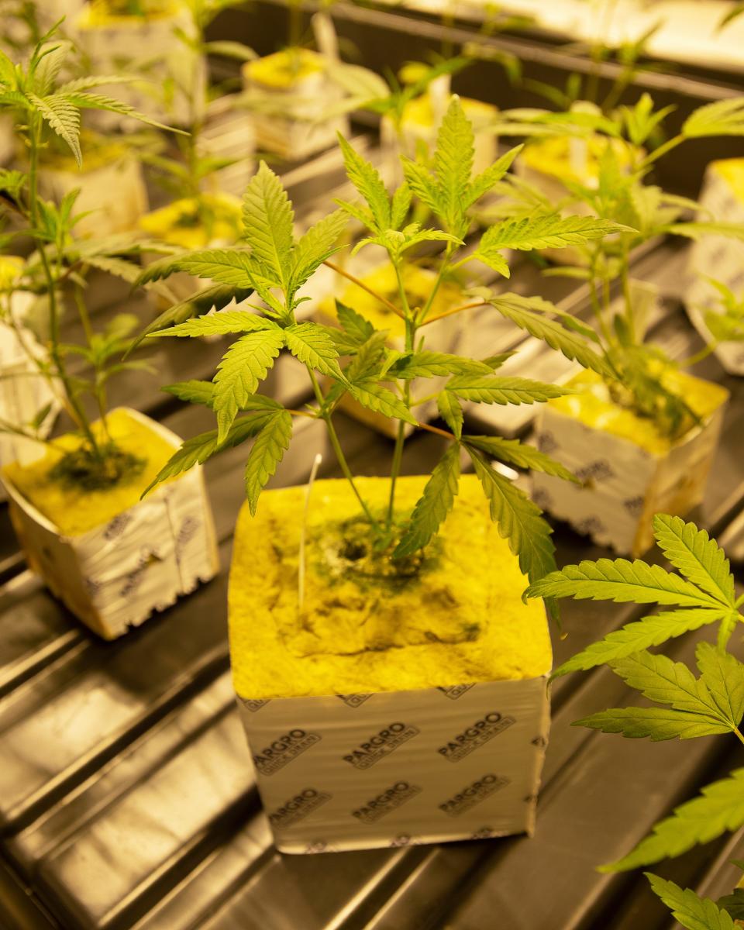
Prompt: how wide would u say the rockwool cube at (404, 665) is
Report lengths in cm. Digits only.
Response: 11.7

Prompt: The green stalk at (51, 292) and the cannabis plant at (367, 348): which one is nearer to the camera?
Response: cannabis plant

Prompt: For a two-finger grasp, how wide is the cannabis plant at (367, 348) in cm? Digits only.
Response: 14.0

